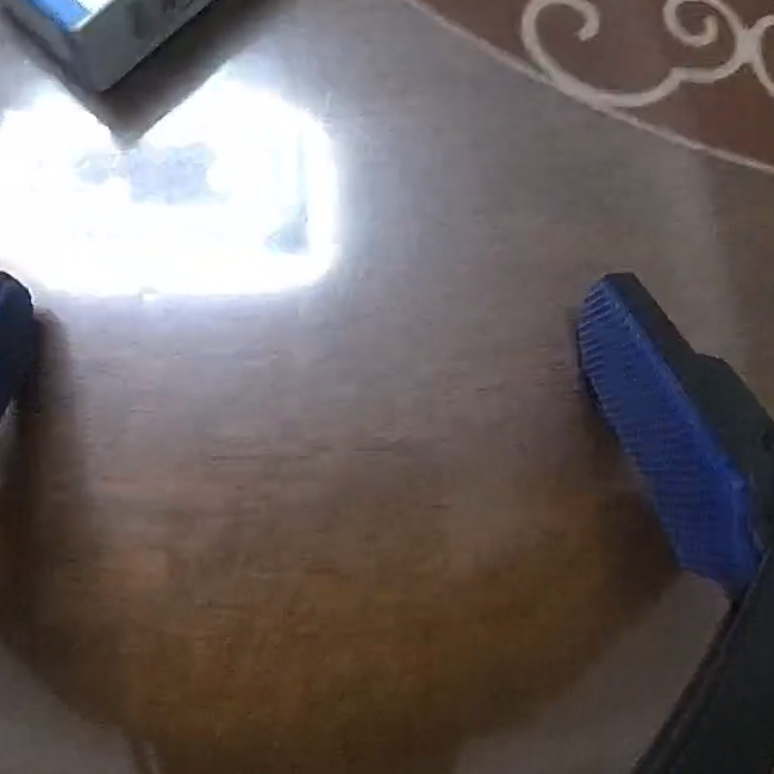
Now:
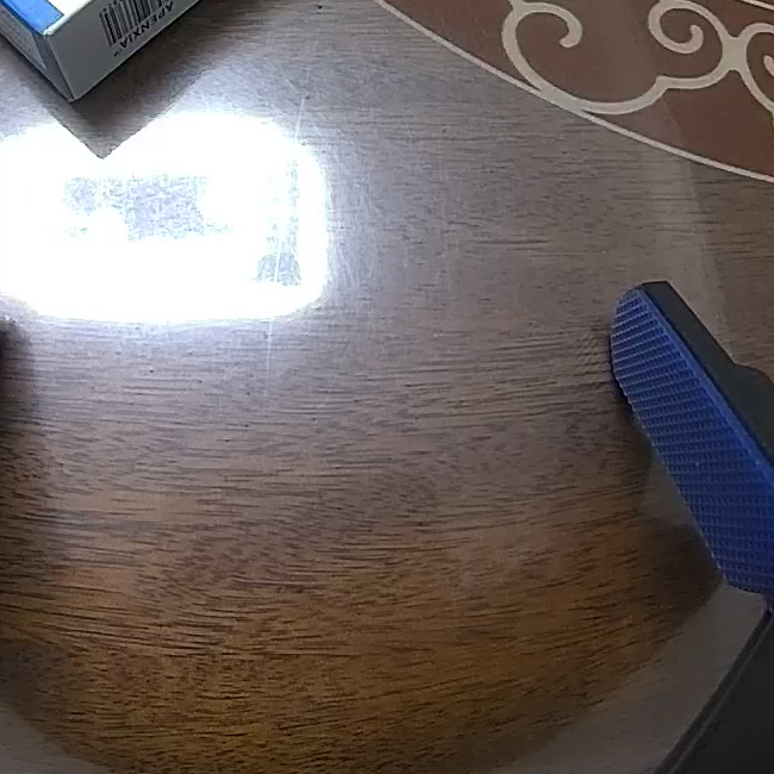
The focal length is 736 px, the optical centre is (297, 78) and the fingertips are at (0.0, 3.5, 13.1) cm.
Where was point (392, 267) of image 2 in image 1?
[415, 257]
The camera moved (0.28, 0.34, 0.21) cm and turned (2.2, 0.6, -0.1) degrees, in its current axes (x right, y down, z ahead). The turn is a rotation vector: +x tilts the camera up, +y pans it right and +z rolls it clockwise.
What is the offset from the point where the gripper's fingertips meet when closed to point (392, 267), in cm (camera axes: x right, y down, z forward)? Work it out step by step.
Same point in image 1: (415, 257)
Lens distortion: small
Corrected for the turn = (415, 257) rotated by (-2.2, -0.6, 0.1) degrees = (408, 287)
Disparity in y = 287 - 267 = 20 px
Pixels from centre = 287 - 78 = 209 px
Depth = (focal length * move down - pixels from centre * move ahead) / disparity = (736 * 0.34 - 209 * 0.21) / 20 = (250.24 - 43.89) / 20 = 206.35 / 20 = 10.3 cm
Right of the camera = (x - centre x) * depth / focal length = (392 - 297) * 10.3 / 736 = 1.3 cm
Down from the camera = (y - centre y) * depth / focal length = (267 - 78) * 10.3 / 736 = 2.6 cm
Offset = (right, down, depth) - fingertips = (1.3, 2.6, 10.3) - (0.0, 3.5, 13.1) = (1.3, -0.9, -2.8) cm
Would closing now pinch that exact spot? maybe
